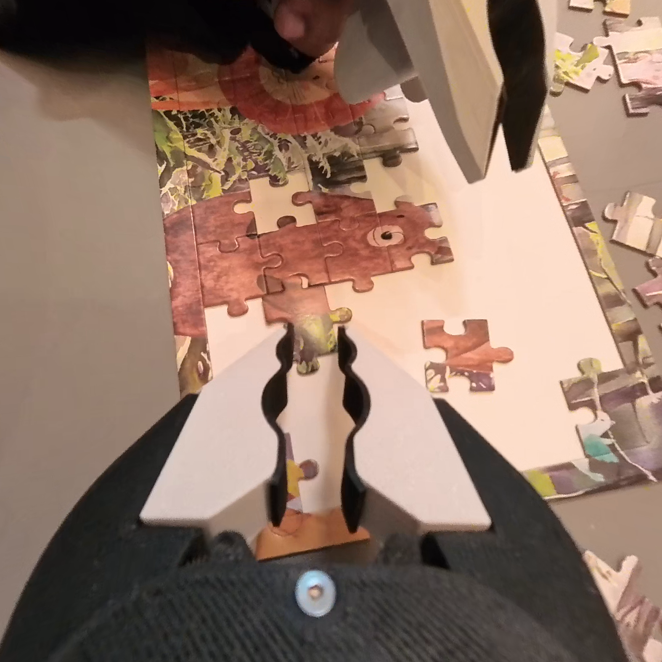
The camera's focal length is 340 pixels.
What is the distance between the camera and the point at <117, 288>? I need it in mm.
168 mm
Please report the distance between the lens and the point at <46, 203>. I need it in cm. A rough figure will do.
18 cm
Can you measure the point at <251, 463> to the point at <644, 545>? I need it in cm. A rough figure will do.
17 cm
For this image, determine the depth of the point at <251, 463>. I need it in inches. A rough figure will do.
3 in
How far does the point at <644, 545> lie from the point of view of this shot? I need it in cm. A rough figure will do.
14 cm
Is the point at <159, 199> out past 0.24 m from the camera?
nope
